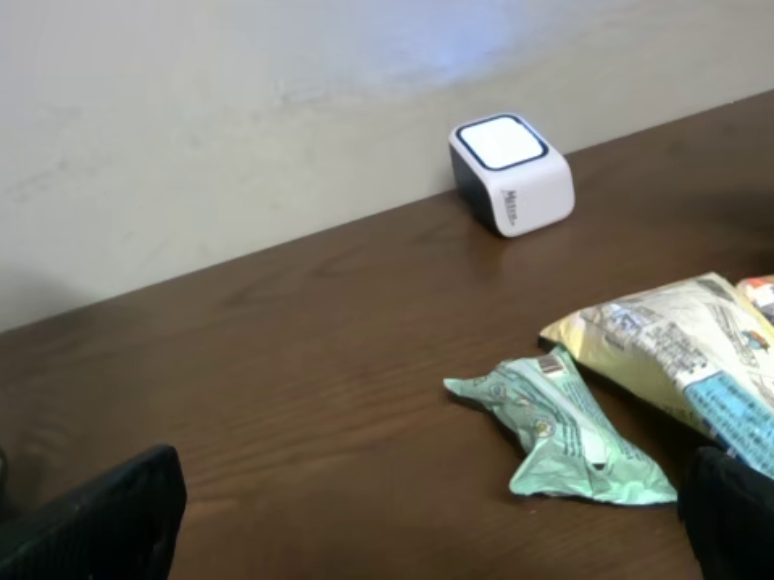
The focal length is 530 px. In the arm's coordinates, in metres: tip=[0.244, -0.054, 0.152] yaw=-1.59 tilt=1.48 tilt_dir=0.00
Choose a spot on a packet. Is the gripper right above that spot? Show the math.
Packet: pixel (582, 464)
Going straight down, the gripper lands: below the picture
Error right in the picture: about 0.053 m
Error up in the picture: about 0.110 m
Picture right, in the arm's axes = (cos(yaw), sin(yaw)) = (cos(-1.59), sin(-1.59)) = (-0.019, -1.000)
Picture up, in the arm's axes = (-sin(yaw), cos(yaw)) = (1.000, -0.019)
Move = error right * picture right + error up * picture up = 0.053 * (-0.019, -1.000) + 0.110 * (1.000, -0.019) = (0.109, -0.055) m
Target = tip + move = (0.244, -0.054) + (0.109, -0.055) = (0.353, -0.109) m
Length of the move = sqrt(0.109^2 + (-0.055)^2) = 0.122 m
Lined up (within 0.02 m)? 0.122 >= 0.02, so no
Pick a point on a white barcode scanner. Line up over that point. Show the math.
White barcode scanner: pixel (511, 171)
Going straight down, the gripper lands: below the picture
Error right in the picture: about 0.061 m
Error up in the picture: about 0.405 m
Picture right, in the arm's axes = (cos(yaw), sin(yaw)) = (cos(-1.59), sin(-1.59)) = (-0.019, -1.000)
Picture up, in the arm's axes = (-sin(yaw), cos(yaw)) = (1.000, -0.019)
Move = error right * picture right + error up * picture up = 0.061 * (-0.019, -1.000) + 0.405 * (1.000, -0.019) = (0.404, -0.069) m
Target = tip + move = (0.244, -0.054) + (0.404, -0.069) = (0.648, -0.123) m
Length of the move = sqrt(0.404^2 + (-0.069)^2) = 0.410 m
Lined up already (within 0.02 m)? 0.410 >= 0.02, so no
